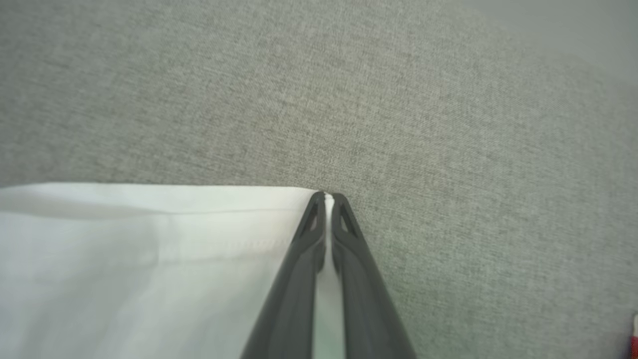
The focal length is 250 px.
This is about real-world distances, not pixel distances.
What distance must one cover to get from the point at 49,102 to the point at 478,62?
19.2 cm

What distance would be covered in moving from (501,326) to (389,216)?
7.0 centimetres

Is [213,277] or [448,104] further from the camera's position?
[448,104]

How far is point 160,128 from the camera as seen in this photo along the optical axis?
9.2 centimetres

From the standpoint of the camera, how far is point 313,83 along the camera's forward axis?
0.349 feet

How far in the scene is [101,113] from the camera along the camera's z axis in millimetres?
90

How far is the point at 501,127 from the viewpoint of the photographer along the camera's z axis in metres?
0.120

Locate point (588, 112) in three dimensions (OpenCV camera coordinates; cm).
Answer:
(15.8, -3.8, 13.6)

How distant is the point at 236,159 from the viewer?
0.311 feet

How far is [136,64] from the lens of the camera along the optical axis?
9.5 cm

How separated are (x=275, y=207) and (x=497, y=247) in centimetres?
9.9

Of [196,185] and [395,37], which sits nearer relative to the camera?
[196,185]

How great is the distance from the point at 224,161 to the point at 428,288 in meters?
0.096

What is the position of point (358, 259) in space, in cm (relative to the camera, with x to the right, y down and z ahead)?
(1.2, 2.3, 7.1)

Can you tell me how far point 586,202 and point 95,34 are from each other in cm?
24.2

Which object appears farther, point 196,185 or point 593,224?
point 593,224

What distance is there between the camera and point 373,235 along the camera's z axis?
0.099 m

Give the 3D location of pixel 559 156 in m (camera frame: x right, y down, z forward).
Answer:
(0.126, -0.011, 0.123)

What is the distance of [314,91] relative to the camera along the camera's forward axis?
10.6cm

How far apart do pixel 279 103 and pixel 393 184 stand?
0.058m

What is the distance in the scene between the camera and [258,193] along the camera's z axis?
3.71 inches
